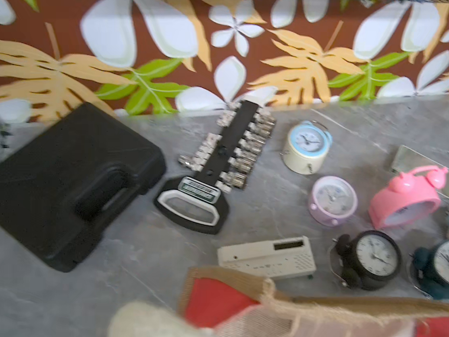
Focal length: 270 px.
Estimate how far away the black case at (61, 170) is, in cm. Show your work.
Actual size ≈ 18.3 cm
Opposite edges: (31, 141), (112, 219)
Apparent size = √((112 − 31)² + (219 − 141)²) = 112 px
Depth = focal length × actual size ÷ apparent size = 270 × 18.3 ÷ 112 = 44.1 cm
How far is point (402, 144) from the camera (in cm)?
62.3
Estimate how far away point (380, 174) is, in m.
0.58
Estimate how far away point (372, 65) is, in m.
0.62
